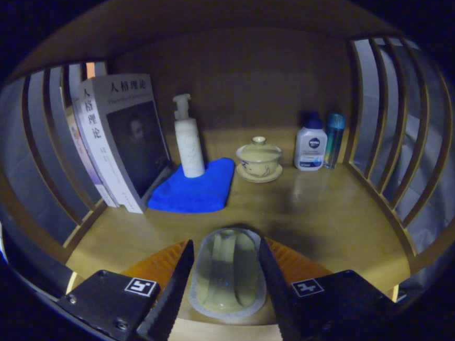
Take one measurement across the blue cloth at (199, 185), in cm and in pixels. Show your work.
Actual size ≈ 13.3 cm
Edge pixels: (155, 188), (230, 184)
Apparent size = √((230 - 155)² + (188 - 184)²) = 75 px
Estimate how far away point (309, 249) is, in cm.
16.9
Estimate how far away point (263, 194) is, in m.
0.275
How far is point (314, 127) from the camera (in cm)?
26.3
